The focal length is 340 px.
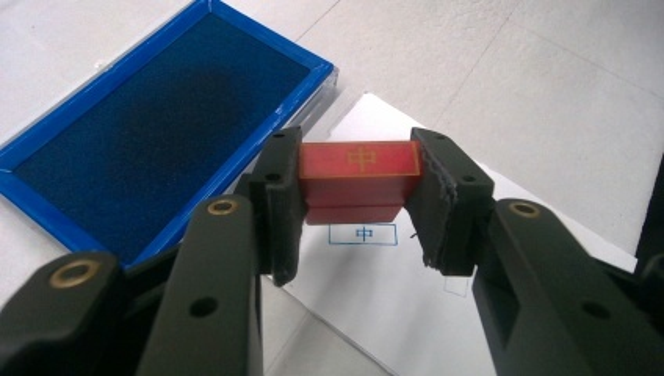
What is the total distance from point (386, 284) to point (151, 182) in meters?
0.105

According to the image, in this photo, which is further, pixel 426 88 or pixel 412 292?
pixel 426 88

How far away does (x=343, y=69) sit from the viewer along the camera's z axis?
0.187 m

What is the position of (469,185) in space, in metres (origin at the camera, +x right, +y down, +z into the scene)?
(0.032, -0.001, 0.080)

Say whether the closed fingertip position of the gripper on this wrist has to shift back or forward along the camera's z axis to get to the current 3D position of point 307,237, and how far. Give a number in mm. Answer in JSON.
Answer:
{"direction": "forward", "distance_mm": 39}

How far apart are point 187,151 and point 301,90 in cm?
5.9

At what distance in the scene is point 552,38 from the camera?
21.1 centimetres

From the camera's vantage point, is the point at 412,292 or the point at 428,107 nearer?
the point at 412,292

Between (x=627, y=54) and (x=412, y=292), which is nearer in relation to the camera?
(x=412, y=292)

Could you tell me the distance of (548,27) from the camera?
0.215 m

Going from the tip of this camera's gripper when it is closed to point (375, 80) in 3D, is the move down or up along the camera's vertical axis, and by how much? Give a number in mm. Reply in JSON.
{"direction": "up", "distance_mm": 54}

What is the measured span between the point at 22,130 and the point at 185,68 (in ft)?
0.231

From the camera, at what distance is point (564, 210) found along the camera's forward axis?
162 mm

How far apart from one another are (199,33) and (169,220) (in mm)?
100

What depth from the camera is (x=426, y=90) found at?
0.609 feet

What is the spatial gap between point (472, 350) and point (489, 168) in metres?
0.084

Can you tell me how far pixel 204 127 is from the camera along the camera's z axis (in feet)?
0.491

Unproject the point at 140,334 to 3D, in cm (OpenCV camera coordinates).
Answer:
(-3.6, 2.8, 6.4)

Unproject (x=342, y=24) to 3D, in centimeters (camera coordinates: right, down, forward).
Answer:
(0.6, -9.8, 20.2)

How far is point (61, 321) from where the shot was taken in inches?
1.93

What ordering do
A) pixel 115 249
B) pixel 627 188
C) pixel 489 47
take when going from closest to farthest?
1. pixel 115 249
2. pixel 627 188
3. pixel 489 47

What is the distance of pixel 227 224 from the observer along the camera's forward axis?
7.1 centimetres

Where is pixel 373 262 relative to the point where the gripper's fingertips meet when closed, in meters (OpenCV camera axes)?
(0.013, 0.036, 0.036)

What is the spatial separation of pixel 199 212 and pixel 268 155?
0.026 m

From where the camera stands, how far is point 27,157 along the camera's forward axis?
13.8 cm

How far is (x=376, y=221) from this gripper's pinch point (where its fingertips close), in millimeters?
26

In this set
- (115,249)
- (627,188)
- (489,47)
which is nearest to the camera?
(115,249)
